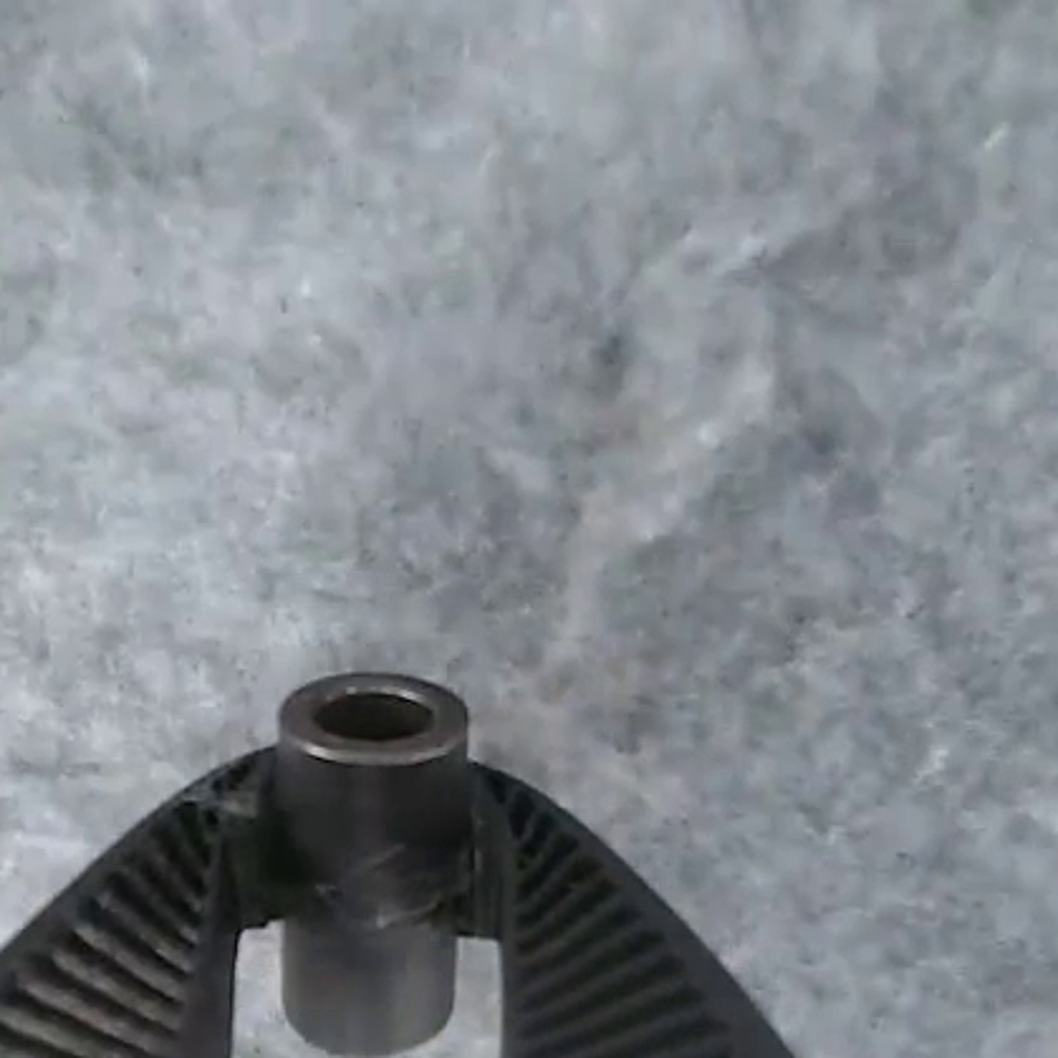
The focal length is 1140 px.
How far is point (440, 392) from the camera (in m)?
0.132
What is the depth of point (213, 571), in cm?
13.7
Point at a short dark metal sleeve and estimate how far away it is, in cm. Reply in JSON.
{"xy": [372, 768], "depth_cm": 10.7}
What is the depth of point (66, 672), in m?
0.139
